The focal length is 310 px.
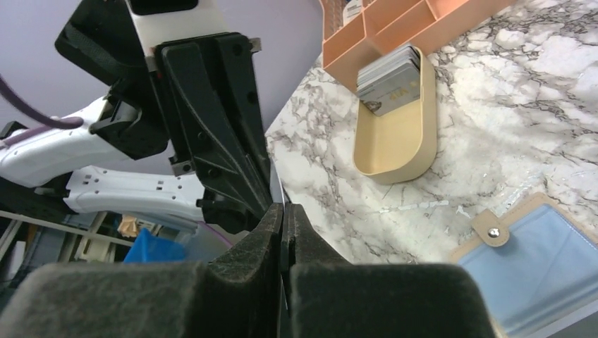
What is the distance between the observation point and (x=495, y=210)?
299 mm

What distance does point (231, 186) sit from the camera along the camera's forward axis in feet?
0.69

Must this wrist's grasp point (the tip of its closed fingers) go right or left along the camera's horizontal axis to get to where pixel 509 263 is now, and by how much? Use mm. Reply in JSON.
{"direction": "right", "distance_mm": 188}

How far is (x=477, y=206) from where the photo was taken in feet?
1.03

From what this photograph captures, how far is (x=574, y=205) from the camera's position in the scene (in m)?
0.26

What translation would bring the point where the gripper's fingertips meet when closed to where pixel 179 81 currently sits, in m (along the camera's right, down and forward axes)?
(-0.067, -0.073, 0.036)

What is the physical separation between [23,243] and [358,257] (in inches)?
103.45

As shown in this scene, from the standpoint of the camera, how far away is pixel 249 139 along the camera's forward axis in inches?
7.79

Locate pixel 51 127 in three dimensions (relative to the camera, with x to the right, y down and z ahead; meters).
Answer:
(-0.272, -0.048, 0.329)

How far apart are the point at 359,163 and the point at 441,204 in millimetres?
118

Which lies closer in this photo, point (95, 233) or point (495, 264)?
point (495, 264)

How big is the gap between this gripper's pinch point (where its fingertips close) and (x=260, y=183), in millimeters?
43

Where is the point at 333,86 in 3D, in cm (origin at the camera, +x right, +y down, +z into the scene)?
(6.2, -16.4, 59.6)

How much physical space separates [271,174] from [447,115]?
11.12 inches

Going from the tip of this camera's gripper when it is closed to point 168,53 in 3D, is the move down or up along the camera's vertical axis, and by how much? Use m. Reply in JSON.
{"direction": "up", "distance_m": 0.088}

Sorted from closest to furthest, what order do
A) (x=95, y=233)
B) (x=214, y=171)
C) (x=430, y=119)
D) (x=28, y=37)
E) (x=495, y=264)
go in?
1. (x=214, y=171)
2. (x=495, y=264)
3. (x=430, y=119)
4. (x=28, y=37)
5. (x=95, y=233)

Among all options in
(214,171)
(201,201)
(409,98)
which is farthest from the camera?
(201,201)

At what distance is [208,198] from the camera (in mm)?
460

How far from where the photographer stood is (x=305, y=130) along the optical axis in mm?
613

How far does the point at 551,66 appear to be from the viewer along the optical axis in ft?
1.01

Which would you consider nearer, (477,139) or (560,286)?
(560,286)

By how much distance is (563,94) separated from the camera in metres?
0.29

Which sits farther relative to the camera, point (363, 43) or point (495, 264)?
point (363, 43)

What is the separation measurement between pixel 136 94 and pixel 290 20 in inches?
18.59

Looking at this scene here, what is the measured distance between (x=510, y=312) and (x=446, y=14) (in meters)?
0.35

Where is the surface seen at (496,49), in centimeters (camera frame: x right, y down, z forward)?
(23.5, -14.6, 36.4)

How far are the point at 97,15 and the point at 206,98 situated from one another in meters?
0.12
